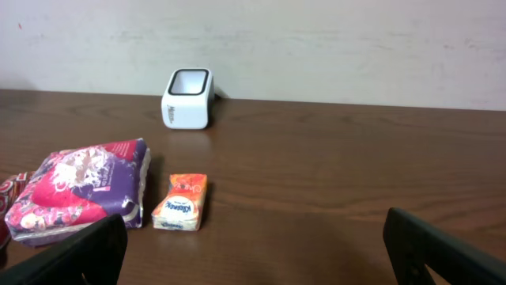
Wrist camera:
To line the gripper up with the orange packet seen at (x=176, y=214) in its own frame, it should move 0.081 m left and 0.117 m down.
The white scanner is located 0.408 m from the end effector's fingertips.
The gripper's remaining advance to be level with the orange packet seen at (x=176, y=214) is 0.148 m.
